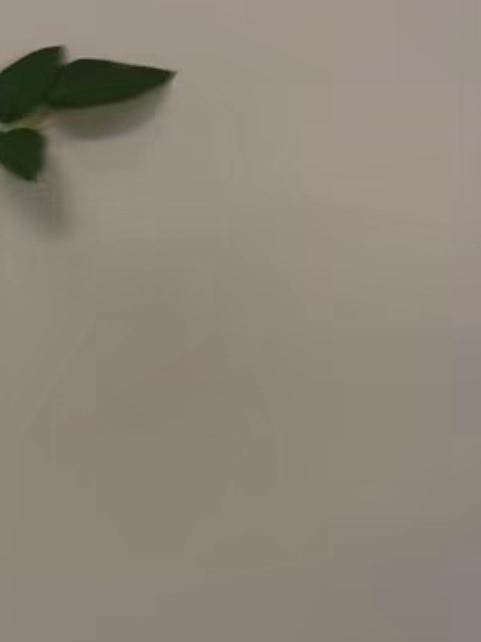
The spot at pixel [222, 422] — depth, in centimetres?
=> 33.9 centimetres
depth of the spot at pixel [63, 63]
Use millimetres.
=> 399 millimetres
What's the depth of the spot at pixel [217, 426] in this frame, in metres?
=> 0.338 metres
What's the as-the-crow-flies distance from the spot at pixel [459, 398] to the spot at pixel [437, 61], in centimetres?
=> 20.9 centimetres
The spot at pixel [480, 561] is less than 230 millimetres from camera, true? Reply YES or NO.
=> NO
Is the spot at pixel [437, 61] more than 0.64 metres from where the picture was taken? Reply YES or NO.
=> NO
